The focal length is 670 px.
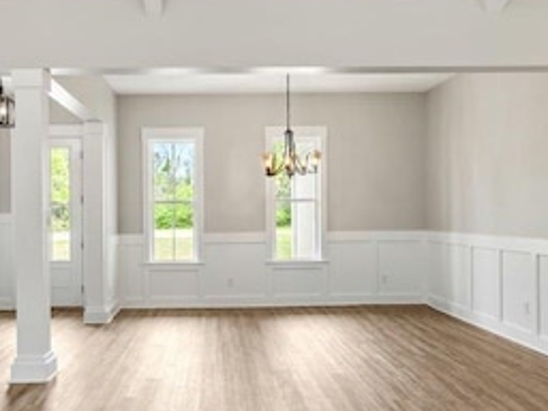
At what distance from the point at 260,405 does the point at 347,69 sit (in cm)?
272

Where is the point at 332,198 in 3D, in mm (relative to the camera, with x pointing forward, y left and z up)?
(9788, -824, 102)

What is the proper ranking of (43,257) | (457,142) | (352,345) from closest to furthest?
(43,257) < (352,345) < (457,142)

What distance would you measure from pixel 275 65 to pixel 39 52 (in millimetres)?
1845

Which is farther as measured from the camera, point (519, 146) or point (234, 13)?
point (519, 146)

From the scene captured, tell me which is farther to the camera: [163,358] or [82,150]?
[82,150]

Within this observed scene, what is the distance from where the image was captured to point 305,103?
9735 millimetres

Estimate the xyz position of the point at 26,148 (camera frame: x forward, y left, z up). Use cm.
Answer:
(506, 192, 44)

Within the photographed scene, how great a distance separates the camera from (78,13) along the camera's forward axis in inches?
203

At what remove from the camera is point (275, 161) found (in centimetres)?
852

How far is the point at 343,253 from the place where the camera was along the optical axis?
32.0 ft

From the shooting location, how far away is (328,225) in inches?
383

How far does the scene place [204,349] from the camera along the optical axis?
6352 mm

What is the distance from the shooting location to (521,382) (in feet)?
17.0

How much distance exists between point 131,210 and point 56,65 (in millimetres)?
4389

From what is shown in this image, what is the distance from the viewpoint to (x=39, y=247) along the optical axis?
5.06m

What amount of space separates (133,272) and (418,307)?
400cm

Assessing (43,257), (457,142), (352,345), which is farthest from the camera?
(457,142)

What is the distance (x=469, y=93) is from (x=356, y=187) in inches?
89.3

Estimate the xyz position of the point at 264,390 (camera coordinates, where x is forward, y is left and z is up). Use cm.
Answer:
(485, 8, -135)

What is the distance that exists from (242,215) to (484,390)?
521 cm

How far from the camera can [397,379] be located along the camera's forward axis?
5231mm

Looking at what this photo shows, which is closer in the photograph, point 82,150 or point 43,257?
point 43,257
